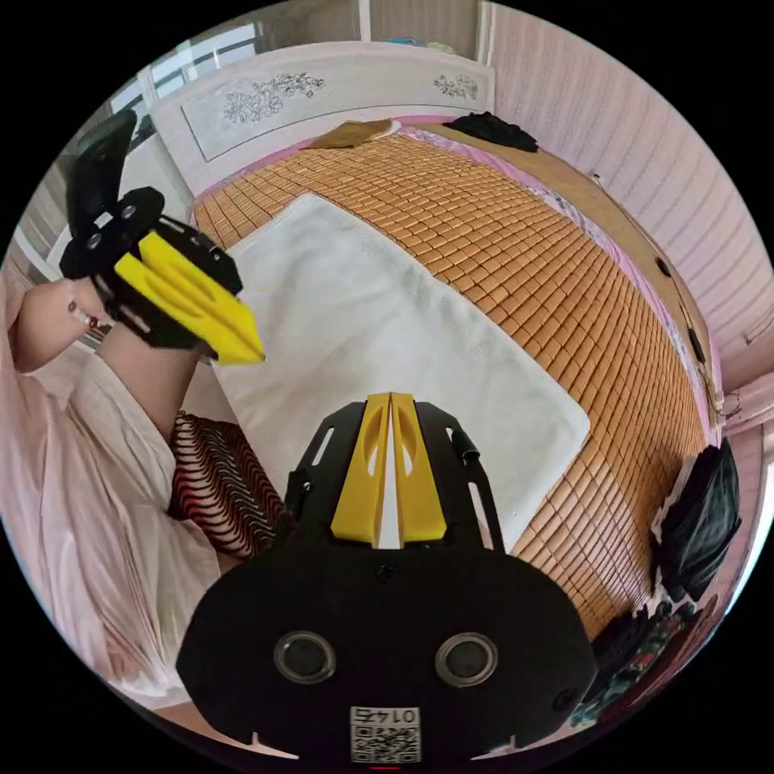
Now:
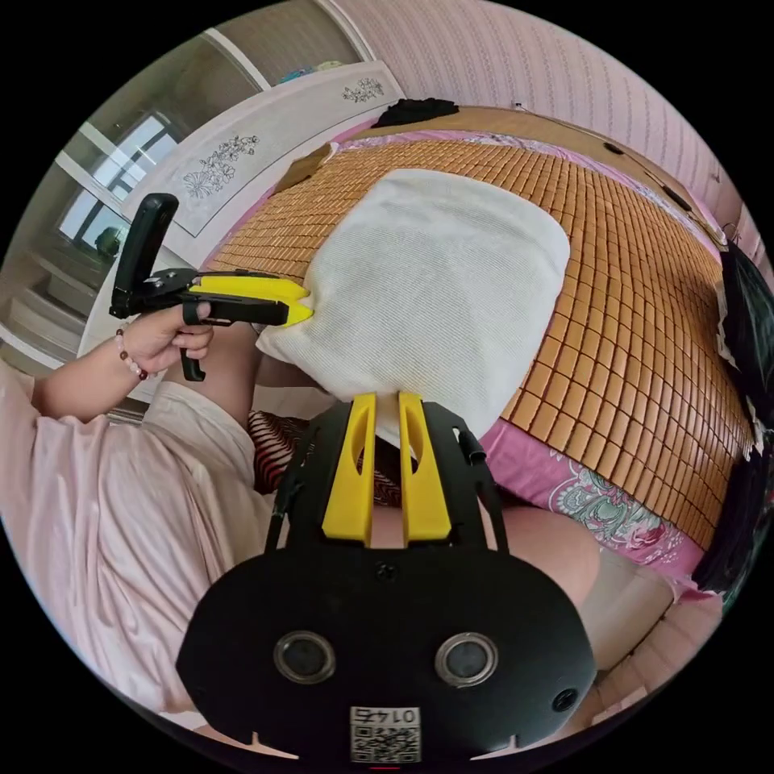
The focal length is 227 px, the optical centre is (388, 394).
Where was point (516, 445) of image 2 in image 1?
hidden
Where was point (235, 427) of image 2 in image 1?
[159, 442]
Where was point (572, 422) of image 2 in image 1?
hidden
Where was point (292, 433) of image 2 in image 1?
[218, 453]
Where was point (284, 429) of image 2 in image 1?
[210, 447]
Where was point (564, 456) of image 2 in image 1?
hidden
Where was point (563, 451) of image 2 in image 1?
hidden
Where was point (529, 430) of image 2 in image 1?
hidden
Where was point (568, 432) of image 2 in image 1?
hidden
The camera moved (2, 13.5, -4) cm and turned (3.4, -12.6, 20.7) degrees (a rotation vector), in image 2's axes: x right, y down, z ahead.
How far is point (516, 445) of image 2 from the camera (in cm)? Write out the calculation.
Match in image 1: hidden, so can't triangulate
Depth by eye ~ 23.2 cm
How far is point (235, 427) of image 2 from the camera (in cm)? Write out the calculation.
Match in image 1: (159, 442)
Lens distortion: too large to triangulate
Depth by eye ~ 32.3 cm
